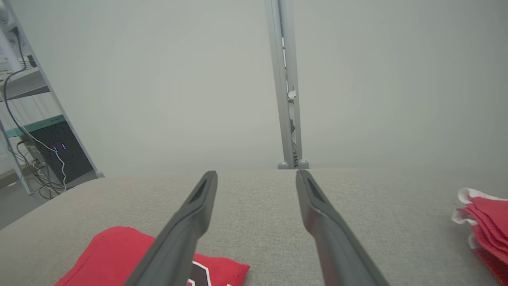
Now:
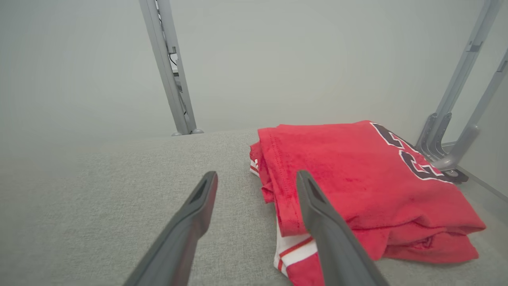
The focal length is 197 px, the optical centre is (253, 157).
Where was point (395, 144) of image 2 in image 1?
out of view
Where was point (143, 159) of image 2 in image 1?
[281, 193]
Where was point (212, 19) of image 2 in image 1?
[333, 58]
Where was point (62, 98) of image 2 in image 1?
[199, 129]
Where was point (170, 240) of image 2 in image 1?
on the gripper
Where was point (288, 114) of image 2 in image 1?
[409, 149]
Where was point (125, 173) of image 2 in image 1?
[269, 206]
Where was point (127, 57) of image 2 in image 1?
[252, 96]
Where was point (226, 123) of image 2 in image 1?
[333, 155]
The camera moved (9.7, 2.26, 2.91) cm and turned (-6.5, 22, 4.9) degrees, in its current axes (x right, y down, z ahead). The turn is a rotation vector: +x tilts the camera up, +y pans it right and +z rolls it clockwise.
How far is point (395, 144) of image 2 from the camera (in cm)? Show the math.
Same point in image 1: out of view, so can't triangulate
Depth by eye: about 22.0 cm
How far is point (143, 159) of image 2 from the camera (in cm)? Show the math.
Same point in image 1: (281, 193)
Lens distortion: small
With the camera's turn undone = (281, 193) rotated by (6.5, -22, -4.9) degrees = (206, 171)
Parallax in x = 206 - 143 = 63 px
Pixels from centre = 206 - 253 = -47 px
Depth = (focal length * move right - pixels from centre * move ahead) / parallax = (197 * 9.7 - (-47) * 2.91) / 63 = (1910.9 - (-136.77)) / 63 = 2047.67 / 63 = 32.5 cm
